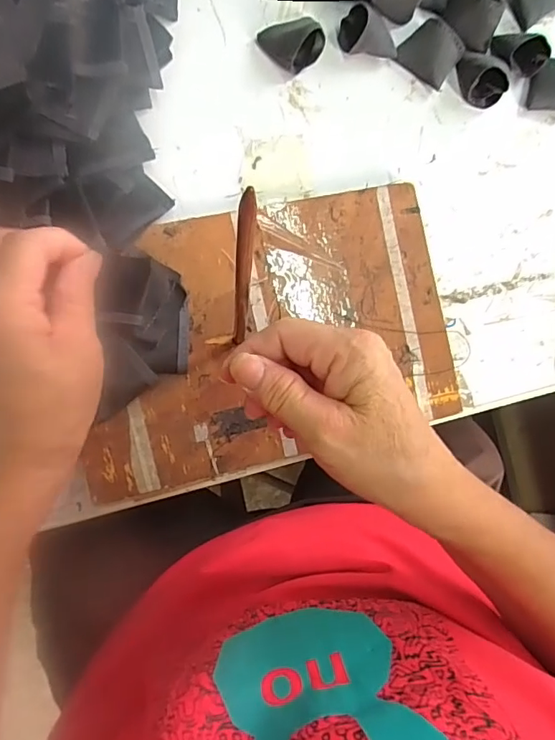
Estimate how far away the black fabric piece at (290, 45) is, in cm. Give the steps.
Edges: (268, 58), (319, 24)
Physical size ≈ 4.4 cm
Size in the image = √((319 - 268)² + (58 - 24)²) = 61 px
Focal length ≈ 510 px
Distance from the camera = focal length · physical size / size in the image = 510 · 4.4 / 61 = 36.8 cm
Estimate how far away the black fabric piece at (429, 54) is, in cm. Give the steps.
Edges: (450, 27), (412, 74)
Physical size ≈ 4.5 cm
Size in the image = √((450 - 412)² + (74 - 27)²) = 60 px
Distance from the camera = focal length · physical size / size in the image = 510 · 4.5 / 60 = 38.2 cm
